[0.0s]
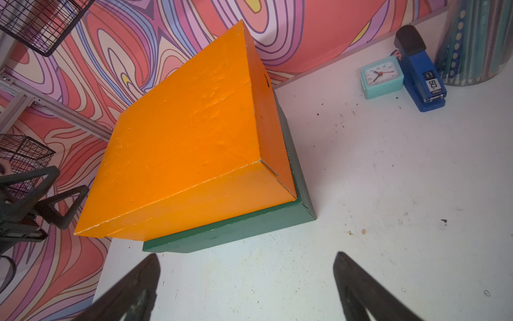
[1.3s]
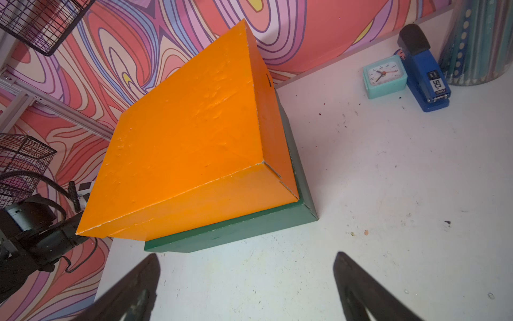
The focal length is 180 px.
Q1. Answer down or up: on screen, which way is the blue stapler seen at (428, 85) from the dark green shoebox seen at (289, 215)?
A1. up

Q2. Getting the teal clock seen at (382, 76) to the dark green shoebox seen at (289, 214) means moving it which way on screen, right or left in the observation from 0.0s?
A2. left

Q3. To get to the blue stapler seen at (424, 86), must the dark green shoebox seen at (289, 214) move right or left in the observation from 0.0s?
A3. right

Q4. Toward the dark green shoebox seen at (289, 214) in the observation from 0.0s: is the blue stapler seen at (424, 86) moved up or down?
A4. down

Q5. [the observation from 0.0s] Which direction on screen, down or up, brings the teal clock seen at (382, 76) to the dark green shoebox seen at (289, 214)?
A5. down

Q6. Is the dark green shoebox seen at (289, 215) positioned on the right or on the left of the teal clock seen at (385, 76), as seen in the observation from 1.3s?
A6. left

